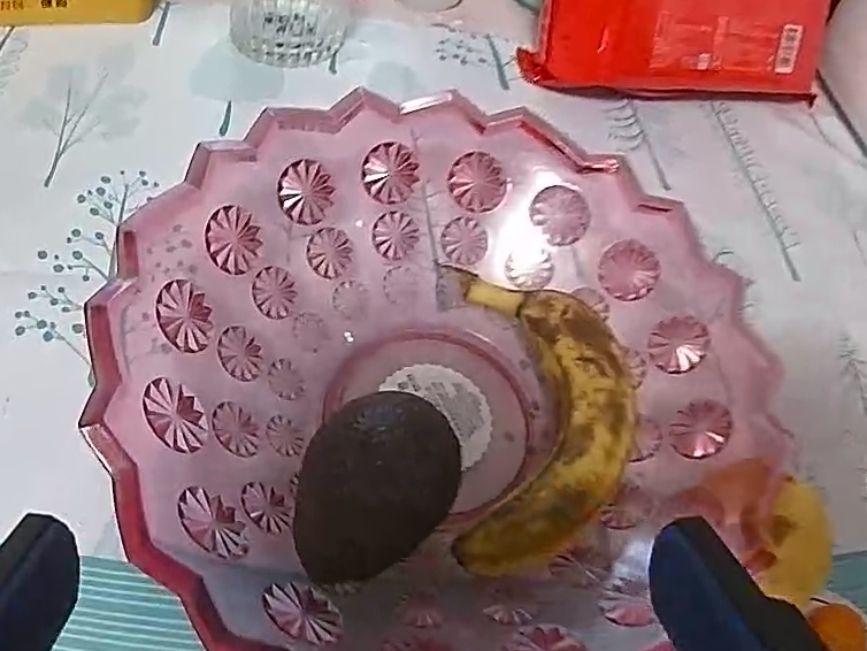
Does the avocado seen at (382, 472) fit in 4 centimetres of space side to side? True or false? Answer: false
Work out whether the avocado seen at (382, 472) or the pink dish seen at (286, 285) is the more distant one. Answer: pink dish
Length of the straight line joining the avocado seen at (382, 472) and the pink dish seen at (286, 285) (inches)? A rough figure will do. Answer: 4
